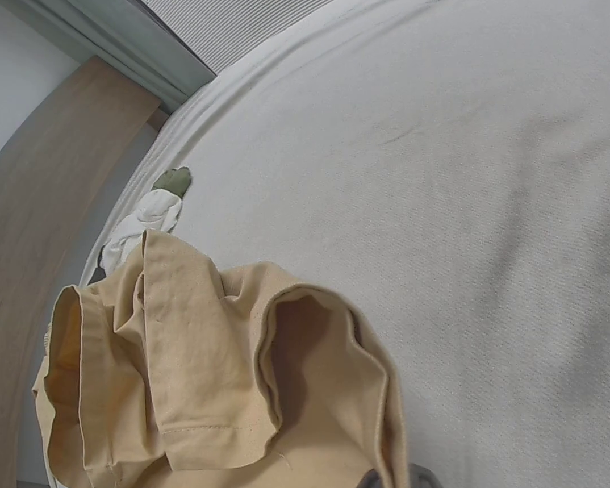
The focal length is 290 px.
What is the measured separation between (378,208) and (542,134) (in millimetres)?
109

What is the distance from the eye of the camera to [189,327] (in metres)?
0.147

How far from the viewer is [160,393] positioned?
12.6 cm

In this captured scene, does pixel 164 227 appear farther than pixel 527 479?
Yes

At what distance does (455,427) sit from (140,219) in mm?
494

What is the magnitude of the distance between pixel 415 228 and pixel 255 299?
0.093 m

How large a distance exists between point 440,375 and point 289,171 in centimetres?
23.0

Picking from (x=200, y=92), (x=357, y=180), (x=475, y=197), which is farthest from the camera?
(x=200, y=92)

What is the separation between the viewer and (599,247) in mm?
83

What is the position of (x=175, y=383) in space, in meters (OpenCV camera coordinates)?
(-0.064, 0.061, 0.129)

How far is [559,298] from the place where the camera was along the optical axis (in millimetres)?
87

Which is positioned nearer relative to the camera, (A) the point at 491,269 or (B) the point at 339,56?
(A) the point at 491,269

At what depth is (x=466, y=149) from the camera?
16.2 centimetres

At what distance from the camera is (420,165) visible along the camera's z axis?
179 millimetres

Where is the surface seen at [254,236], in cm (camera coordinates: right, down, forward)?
(-4.4, -0.7, 26.8)

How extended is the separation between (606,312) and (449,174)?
0.114 meters

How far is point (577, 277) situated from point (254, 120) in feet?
1.485

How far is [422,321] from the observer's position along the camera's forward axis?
12.5cm

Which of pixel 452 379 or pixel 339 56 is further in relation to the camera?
pixel 339 56

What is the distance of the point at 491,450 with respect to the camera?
75mm

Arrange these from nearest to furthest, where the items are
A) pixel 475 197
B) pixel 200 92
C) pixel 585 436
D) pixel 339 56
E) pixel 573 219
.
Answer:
pixel 585 436
pixel 573 219
pixel 475 197
pixel 339 56
pixel 200 92

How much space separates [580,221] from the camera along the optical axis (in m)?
0.094

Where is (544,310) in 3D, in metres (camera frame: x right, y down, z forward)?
(0.094, 0.023, 0.089)
